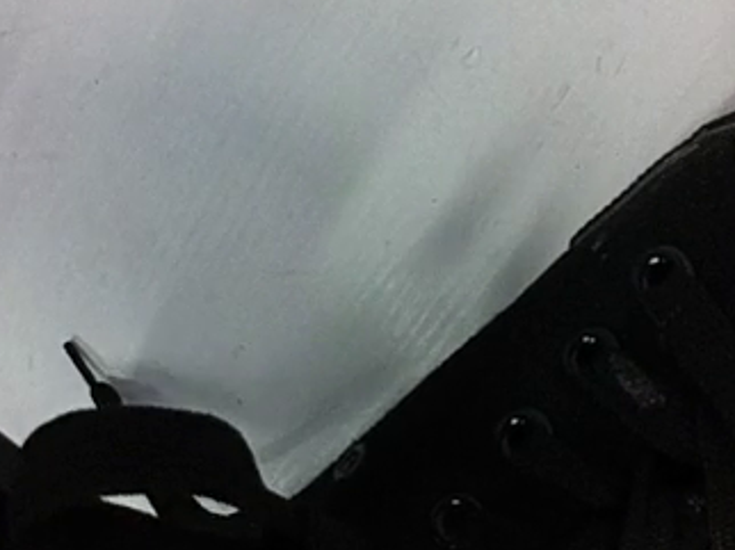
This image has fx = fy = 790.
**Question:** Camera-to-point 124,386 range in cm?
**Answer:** 21.5

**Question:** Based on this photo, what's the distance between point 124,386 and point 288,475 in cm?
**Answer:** 5.9

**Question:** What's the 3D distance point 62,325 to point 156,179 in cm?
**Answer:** 5.6

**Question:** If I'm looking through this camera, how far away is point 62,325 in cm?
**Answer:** 22.8

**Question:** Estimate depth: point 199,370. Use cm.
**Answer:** 20.3

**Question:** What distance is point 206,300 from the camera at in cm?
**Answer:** 20.3

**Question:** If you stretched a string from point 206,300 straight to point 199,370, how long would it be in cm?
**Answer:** 1.9

